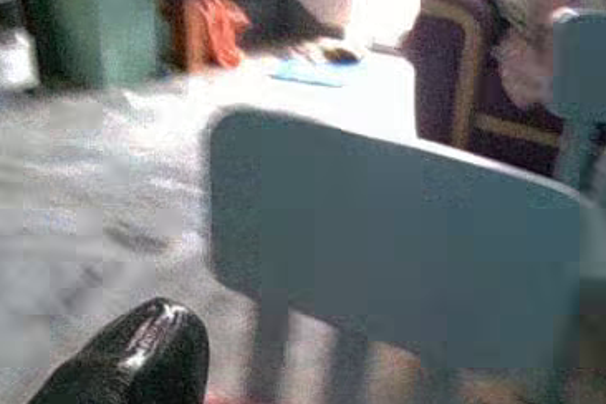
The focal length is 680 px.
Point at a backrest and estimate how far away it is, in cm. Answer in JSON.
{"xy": [409, 245], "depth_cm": 61.5}
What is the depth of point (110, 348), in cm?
8.2
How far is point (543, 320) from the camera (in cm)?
59.0
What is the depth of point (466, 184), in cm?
58.1
